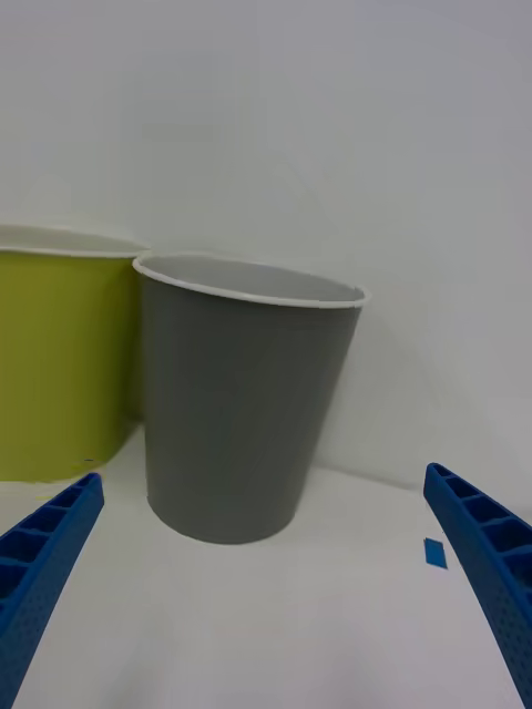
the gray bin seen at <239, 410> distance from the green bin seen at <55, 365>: 0.18 m
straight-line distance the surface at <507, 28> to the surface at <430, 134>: 0.10 m
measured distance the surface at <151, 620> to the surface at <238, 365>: 0.19 m
